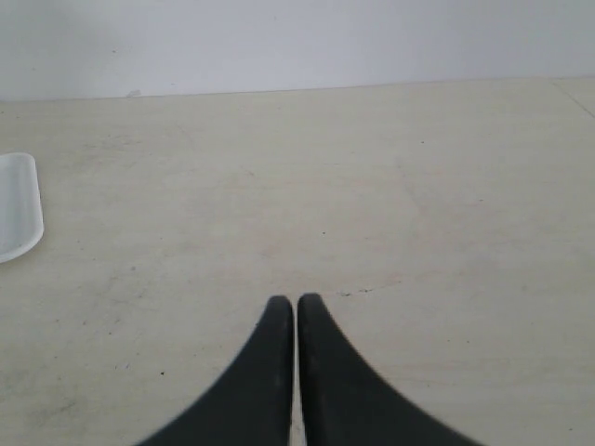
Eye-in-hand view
Which one is closer to the lens, the spot at pixel [502, 147] or the spot at pixel [189, 382], in this image? -> the spot at pixel [189, 382]
Is the spot at pixel [238, 425] in excess of 20 centimetres from the lens? Write 1 for yes and 0 for no. -> 0
Guess how far the spot at pixel [91, 210] is from the lens. Measure in centimeters. Write numbers in words. -> forty-four centimetres
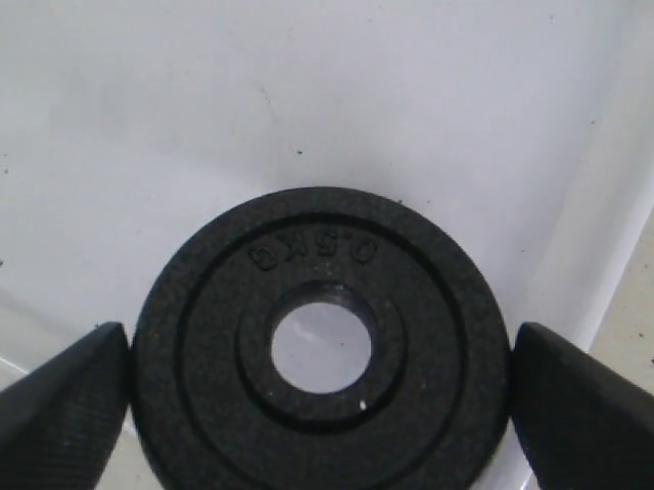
Which one is closer to the lens, the spot at pixel [52, 468] or the spot at pixel [134, 473], in this image? -> the spot at pixel [52, 468]
Is the spot at pixel [172, 437] in excess of 6 centimetres from the lens? Write 1 for yes and 0 for no. -> 1
Guess how far the spot at pixel [186, 139] is from the lens. Measure in centimeters. Write numbers in words. -> sixteen centimetres
